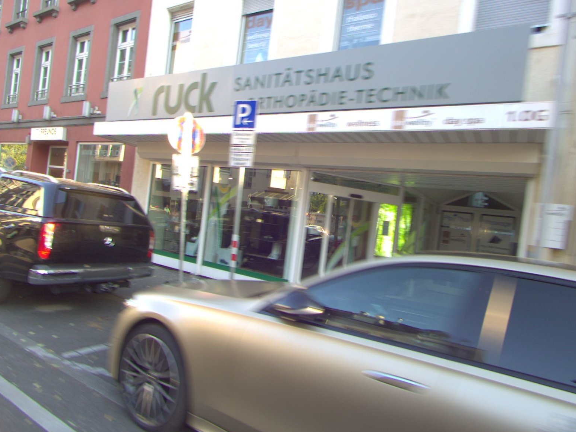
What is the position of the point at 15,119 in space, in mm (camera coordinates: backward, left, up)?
(-13353, 9918, 3397)

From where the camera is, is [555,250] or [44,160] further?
[44,160]

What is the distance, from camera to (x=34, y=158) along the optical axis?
13.0m

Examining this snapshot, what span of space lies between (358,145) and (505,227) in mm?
6306

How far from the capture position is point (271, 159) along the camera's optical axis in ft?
23.1

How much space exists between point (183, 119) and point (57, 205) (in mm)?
2316

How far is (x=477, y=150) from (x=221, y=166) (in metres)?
5.12

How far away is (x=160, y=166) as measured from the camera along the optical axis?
31.8ft

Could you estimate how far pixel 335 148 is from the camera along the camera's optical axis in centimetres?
637

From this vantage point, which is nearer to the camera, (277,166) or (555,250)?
(555,250)

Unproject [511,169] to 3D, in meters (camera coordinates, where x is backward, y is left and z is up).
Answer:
(-5.06, -3.05, 0.60)

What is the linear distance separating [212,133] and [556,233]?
556 cm

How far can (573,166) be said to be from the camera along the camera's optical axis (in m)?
5.03

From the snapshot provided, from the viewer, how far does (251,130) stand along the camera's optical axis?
5.51 meters

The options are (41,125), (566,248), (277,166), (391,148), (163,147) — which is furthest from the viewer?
(41,125)

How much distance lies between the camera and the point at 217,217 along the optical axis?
8253mm

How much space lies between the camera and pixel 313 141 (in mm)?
6420

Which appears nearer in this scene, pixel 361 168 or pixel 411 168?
pixel 411 168

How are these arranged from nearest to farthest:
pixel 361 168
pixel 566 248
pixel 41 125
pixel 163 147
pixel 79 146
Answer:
pixel 566 248 < pixel 361 168 < pixel 163 147 < pixel 79 146 < pixel 41 125

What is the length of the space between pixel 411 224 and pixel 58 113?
39.0ft

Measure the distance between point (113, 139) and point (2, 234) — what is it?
201 inches

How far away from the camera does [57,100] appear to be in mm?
12303

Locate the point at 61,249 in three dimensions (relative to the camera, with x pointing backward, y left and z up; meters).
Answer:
(-4.35, 2.71, -0.39)
